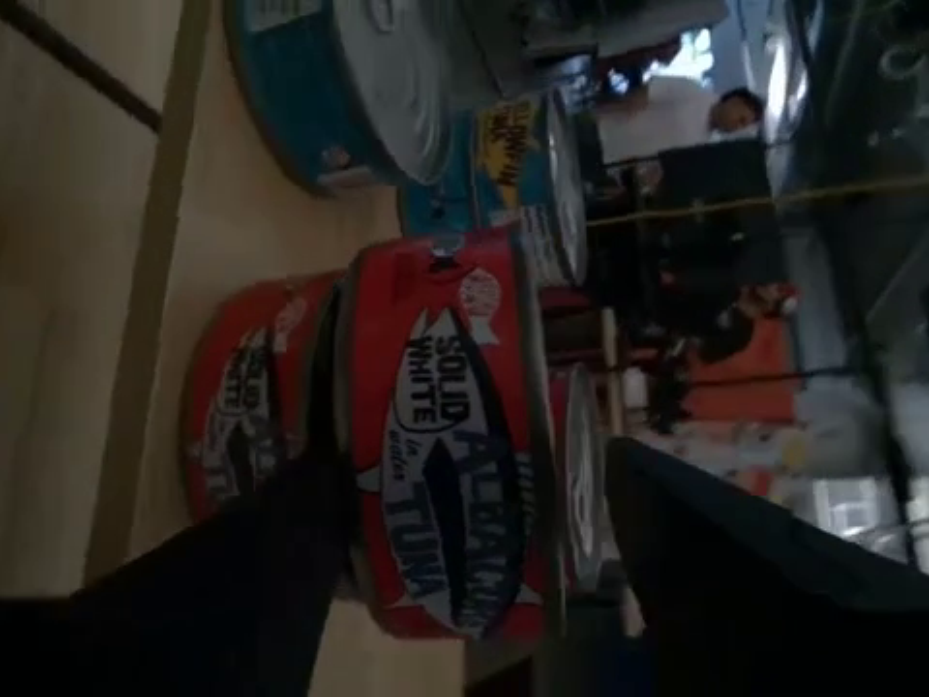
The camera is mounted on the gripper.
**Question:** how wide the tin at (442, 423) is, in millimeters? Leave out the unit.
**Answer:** 35

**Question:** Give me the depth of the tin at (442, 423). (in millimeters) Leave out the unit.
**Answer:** 106

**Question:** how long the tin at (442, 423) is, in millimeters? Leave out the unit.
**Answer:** 75

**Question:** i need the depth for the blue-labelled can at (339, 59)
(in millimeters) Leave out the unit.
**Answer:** 158

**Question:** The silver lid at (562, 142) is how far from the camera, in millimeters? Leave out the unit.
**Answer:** 258

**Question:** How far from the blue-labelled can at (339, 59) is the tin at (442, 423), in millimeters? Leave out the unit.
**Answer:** 103

